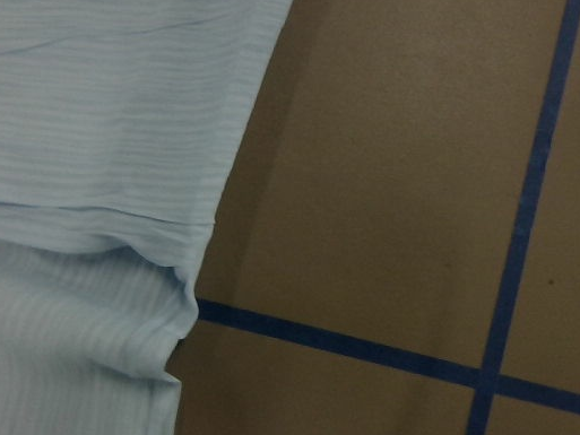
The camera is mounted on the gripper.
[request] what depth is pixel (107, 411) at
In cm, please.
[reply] The camera is 24.9 cm from pixel (107, 411).
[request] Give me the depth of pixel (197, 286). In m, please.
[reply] 0.258 m from the camera.
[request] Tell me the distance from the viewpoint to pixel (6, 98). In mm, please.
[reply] 261 mm from the camera.
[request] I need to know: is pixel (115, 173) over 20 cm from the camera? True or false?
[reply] true
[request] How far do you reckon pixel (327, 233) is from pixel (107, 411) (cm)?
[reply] Estimated: 13.5 cm.
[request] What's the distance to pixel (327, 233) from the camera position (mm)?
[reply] Close to 264 mm.
